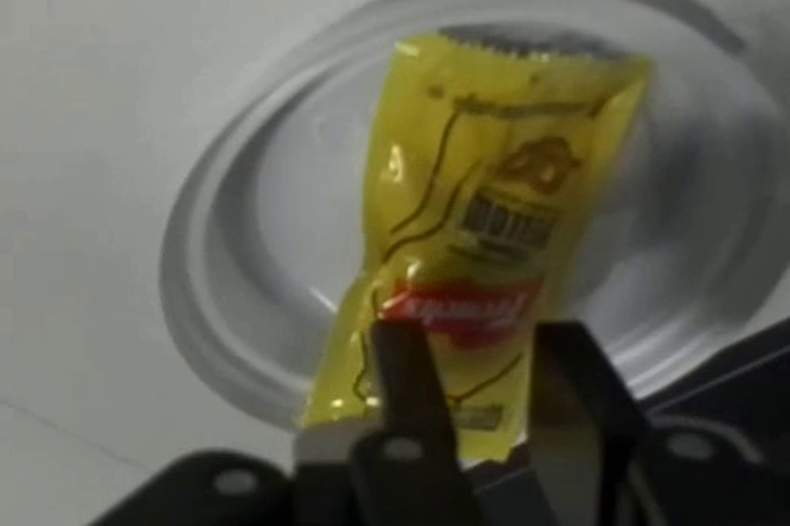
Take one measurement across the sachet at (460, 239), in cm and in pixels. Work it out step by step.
True span ~ 3.3 cm
Endpoints: (362, 216), (571, 266)
Span in pixels = sqrt((571 - 362)**2 + (266 - 216)**2) = 215 px
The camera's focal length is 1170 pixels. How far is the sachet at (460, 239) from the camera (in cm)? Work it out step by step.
Depth = focal length * true span / span in pixels = 1170 * 3.3 / 215 = 18.0 cm
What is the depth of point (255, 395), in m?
0.218
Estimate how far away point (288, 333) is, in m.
0.204
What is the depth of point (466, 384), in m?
0.180
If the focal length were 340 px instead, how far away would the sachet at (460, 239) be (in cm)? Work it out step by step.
Depth = focal length * true span / span in pixels = 340 * 3.3 / 215 = 5.2 cm
